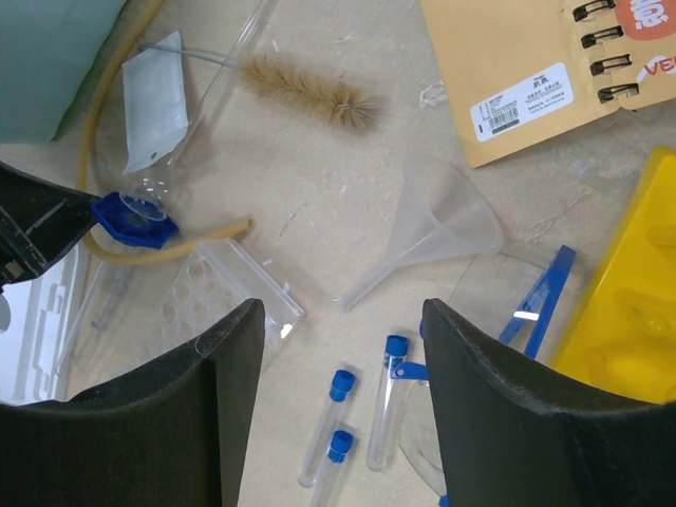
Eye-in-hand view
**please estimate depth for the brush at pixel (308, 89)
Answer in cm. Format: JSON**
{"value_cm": 27.1}

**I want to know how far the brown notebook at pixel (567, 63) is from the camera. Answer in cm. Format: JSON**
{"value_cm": 20.5}

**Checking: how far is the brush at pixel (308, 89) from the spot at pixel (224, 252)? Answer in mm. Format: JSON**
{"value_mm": 115}

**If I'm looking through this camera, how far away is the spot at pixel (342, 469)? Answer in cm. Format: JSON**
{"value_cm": 29.1}

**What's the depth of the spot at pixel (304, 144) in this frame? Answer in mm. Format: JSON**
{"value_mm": 292}

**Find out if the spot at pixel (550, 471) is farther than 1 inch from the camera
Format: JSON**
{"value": true}

